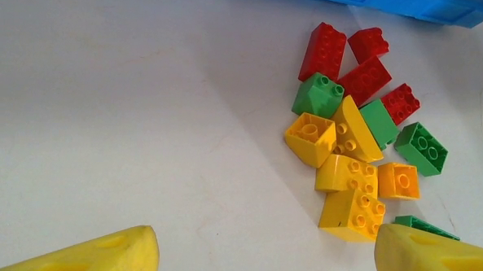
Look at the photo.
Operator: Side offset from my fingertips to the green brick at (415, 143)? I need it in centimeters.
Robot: To be in line with the green brick at (415, 143), the fingertips should slide 15.3 cm to the right.
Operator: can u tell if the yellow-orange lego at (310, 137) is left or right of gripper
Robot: The lateral correction needed for the yellow-orange lego at (310, 137) is to the right.
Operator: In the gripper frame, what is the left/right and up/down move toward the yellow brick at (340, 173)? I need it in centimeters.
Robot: The in-plane displacement from the gripper axis to the yellow brick at (340, 173) amounts to 6.5 cm to the right and 8.6 cm down.
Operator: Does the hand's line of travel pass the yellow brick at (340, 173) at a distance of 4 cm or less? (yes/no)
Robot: no
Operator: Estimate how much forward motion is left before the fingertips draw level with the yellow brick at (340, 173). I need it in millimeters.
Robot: For the fingertips to be even with the yellow brick at (340, 173), the arm must advance 159 mm.
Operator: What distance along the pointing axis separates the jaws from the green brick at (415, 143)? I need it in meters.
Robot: Depth-wise, along the approach, the green brick at (415, 143) lies in front of the fingers by 0.212 m.
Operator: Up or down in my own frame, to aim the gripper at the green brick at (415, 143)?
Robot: In the end effector's frame, the vertical direction toward the green brick at (415, 143) is down.
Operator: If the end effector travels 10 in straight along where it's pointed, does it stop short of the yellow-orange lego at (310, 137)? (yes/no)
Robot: no
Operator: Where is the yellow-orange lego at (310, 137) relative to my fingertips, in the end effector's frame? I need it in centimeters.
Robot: Measured from the fingertips in the gripper's frame, the yellow-orange lego at (310, 137) lies 3.9 cm to the right, 5.5 cm down and 16.8 cm forward.
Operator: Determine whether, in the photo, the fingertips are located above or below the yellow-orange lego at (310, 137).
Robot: In the photo, the fingertips are below the yellow-orange lego at (310, 137).
